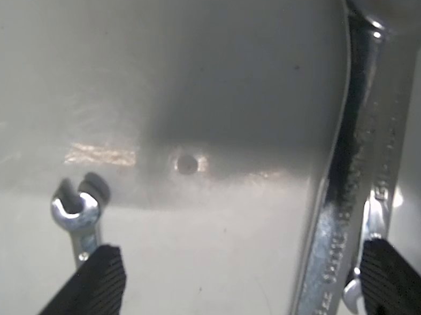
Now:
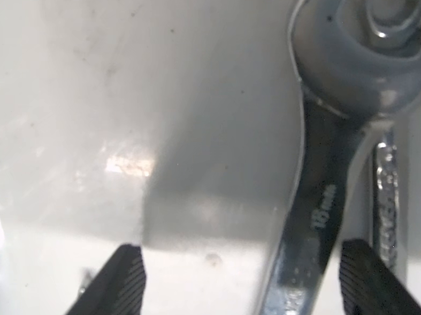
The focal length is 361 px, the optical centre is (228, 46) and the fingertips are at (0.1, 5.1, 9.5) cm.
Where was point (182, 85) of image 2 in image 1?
out of view
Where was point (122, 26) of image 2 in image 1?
out of view
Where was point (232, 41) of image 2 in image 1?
out of view
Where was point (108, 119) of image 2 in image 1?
[85, 21]
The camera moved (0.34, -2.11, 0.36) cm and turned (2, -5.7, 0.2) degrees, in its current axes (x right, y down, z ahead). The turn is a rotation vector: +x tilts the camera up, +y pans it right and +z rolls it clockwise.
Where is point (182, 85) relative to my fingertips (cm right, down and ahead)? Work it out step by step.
Same point in image 1: out of view, so can't triangulate
Depth by eye ~ 9.5 cm
Right of the camera = (x - centre x) * depth / focal length = (182 - 228) * 9.5 / 361 = -1.2 cm
Down from the camera = (y - centre y) * depth / focal length = (85 - 46) * 9.5 / 361 = 1.0 cm
From the fingertips = (right, down, depth) - fingertips = (-1.2, 1.0, 9.5) - (0.1, 5.1, 9.5) = (-1.3, -4.1, 0.0) cm
Between the fingers? no
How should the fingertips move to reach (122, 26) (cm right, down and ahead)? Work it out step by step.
Same point in image 1: out of view, so can't triangulate
Depth by eye ~ 9.1 cm
Right of the camera = (x - centre x) * depth / focal length = (122 - 228) * 9.1 / 361 = -2.7 cm
Down from the camera = (y - centre y) * depth / focal length = (26 - 46) * 9.1 / 361 = -0.5 cm
From the fingertips = (right, down, depth) - fingertips = (-2.7, -0.5, 9.1) - (0.1, 5.1, 9.5) = (-2.8, -5.6, -0.4) cm
Between the fingers? no
